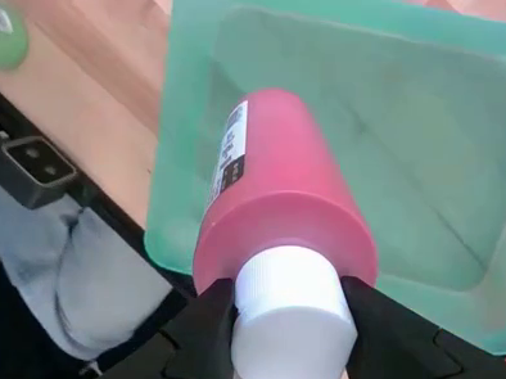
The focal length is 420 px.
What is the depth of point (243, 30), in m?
0.293
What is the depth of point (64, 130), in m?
0.342
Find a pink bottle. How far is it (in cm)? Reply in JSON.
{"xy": [285, 238], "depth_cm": 10.7}
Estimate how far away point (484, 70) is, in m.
0.273
